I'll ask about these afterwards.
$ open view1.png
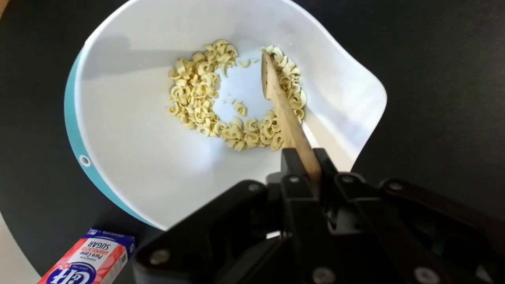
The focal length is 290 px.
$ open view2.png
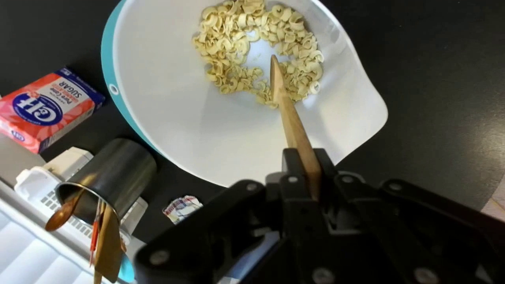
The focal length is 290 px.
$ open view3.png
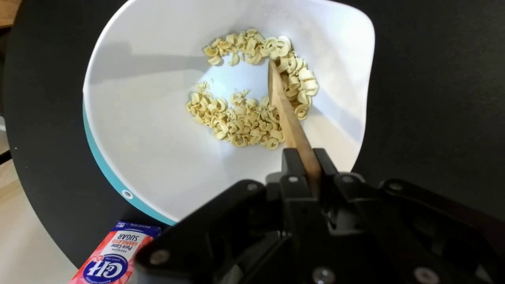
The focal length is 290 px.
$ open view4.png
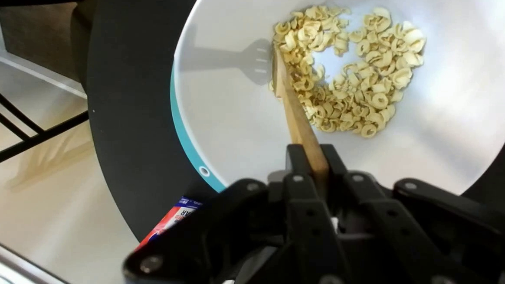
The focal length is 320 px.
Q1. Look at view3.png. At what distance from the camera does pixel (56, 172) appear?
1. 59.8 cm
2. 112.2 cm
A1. 1

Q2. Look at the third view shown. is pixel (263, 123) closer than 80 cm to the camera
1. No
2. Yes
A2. 2

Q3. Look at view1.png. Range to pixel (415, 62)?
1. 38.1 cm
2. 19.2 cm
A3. 1

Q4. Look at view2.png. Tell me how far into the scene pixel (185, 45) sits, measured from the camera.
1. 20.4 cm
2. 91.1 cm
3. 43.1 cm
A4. 3

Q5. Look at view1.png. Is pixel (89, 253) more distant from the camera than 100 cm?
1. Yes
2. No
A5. 2

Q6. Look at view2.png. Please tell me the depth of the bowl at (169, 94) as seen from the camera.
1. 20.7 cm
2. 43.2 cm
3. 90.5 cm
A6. 2

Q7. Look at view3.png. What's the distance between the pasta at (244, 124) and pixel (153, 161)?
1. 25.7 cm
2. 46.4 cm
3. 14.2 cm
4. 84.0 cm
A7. 3

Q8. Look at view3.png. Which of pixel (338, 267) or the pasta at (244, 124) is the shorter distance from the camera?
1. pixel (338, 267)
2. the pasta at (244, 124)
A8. 1

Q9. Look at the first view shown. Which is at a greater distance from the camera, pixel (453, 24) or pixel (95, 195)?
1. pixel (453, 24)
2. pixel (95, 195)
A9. 2

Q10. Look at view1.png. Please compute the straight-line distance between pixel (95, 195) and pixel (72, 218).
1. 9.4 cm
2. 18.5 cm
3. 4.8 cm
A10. 1

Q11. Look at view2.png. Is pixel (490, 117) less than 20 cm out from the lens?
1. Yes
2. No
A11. 2

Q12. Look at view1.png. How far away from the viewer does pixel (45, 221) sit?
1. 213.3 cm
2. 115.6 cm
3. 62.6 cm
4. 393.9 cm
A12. 3

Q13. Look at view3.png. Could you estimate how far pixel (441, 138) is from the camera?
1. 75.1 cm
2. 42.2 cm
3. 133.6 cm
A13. 2

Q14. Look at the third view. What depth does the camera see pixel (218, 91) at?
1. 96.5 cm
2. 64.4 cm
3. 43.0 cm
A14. 3

